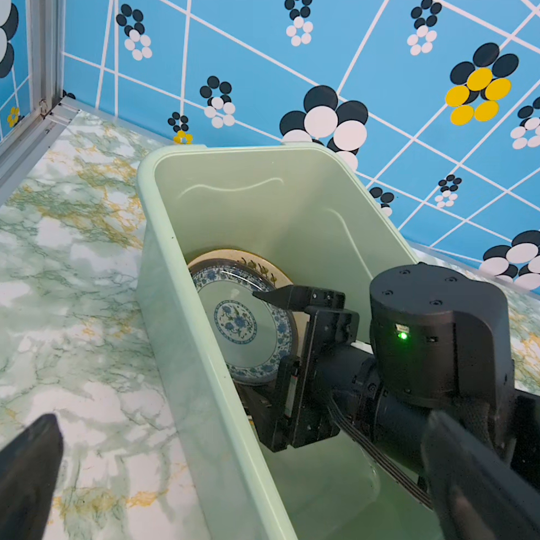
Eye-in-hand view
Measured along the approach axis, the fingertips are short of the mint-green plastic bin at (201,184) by 308 millimeters.
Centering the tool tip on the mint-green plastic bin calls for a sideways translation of 36 millimeters left.
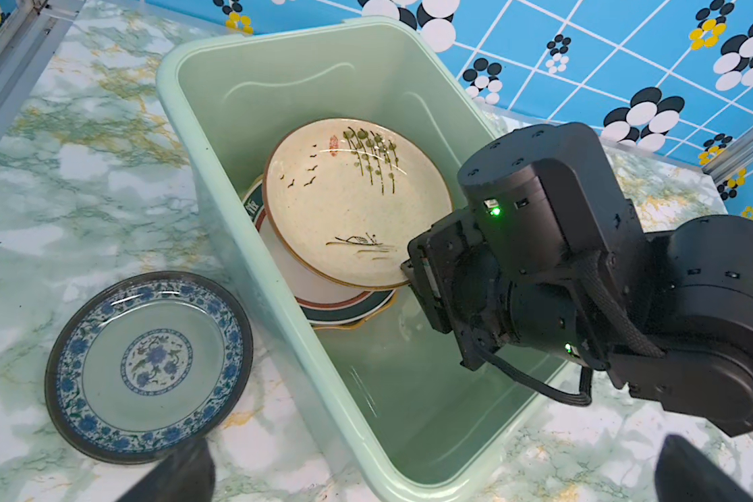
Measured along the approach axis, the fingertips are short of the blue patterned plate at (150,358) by 236 millimeters.
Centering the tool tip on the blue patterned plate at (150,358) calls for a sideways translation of 243 millimeters left.
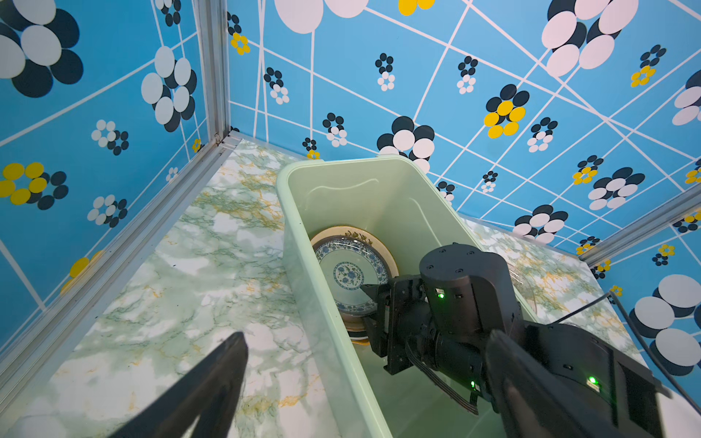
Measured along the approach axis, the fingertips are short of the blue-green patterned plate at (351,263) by 289 millimeters.
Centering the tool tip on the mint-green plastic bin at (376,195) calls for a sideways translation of 27 millimeters right.
